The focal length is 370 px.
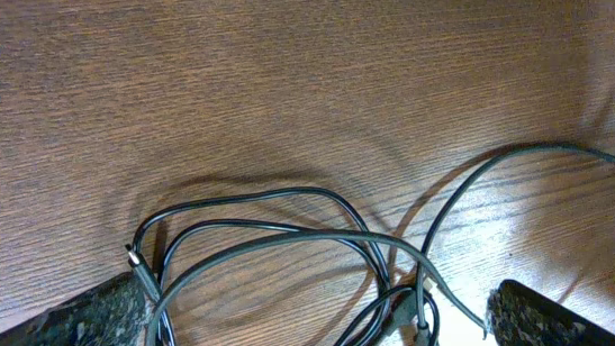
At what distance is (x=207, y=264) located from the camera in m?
0.174

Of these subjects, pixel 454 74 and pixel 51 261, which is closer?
pixel 51 261

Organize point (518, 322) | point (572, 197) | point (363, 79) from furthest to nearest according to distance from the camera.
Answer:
point (572, 197), point (363, 79), point (518, 322)

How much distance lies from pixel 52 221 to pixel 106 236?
0.021m

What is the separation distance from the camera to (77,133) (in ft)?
0.497

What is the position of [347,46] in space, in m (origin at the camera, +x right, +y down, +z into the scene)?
(0.019, -0.060, 0.173)

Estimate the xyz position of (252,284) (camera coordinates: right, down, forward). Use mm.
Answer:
(-27, 56, 184)

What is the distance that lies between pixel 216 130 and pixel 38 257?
0.090 metres

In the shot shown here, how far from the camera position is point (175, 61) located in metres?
0.155

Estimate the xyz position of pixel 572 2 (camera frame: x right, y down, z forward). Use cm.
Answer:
(15.4, -9.9, 20.0)

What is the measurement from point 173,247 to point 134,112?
0.062 metres

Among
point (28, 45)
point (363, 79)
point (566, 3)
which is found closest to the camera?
point (28, 45)

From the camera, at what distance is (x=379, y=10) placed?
0.173 meters

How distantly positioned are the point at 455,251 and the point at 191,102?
167 mm

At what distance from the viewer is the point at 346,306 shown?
20.1cm

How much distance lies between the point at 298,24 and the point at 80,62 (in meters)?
0.091

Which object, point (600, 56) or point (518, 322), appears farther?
point (600, 56)

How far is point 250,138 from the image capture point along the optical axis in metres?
0.170

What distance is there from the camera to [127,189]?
161 mm

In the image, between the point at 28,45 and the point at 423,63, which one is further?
the point at 423,63

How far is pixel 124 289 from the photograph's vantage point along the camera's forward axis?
0.288ft

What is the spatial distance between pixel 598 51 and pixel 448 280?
16.8 centimetres

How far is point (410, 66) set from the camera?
183 millimetres
